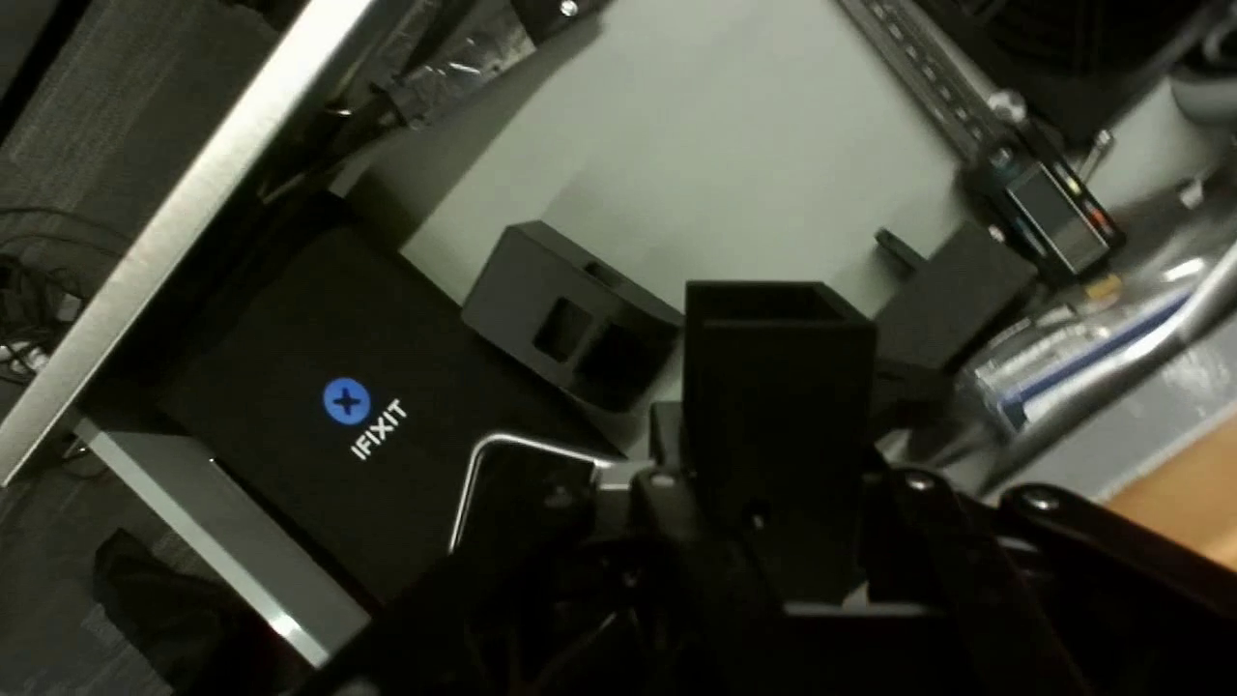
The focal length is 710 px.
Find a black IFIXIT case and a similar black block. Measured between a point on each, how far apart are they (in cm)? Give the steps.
Black IFIXIT case: at (318, 386), depth ≈ 31.3 cm
Similar black block: at (571, 318), depth ≈ 28.3 cm
Offset across the image ≈ 11.7 cm
Depth offset = 31.3 - 28.3 = 3.0 cm
Total distance = √(offset across the image² + depth offset²) = √(11.7² + 3.0²) = 12.1 cm
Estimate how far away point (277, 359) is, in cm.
31.2
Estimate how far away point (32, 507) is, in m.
1.41
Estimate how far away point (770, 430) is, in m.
0.14
